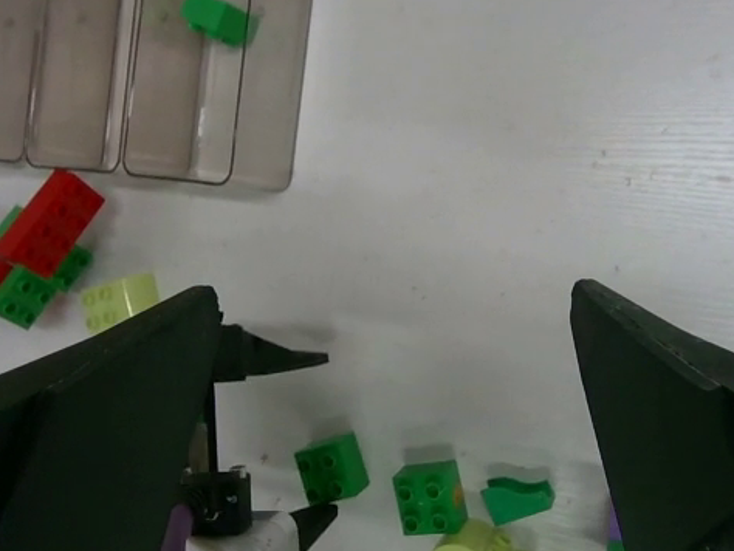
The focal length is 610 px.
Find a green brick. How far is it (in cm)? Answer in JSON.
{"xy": [330, 466], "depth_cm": 33.8}
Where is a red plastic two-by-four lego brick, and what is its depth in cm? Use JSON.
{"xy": [62, 208], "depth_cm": 38.4}
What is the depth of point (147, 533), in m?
0.109
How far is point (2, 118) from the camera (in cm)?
47.5
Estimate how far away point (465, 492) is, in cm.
33.2
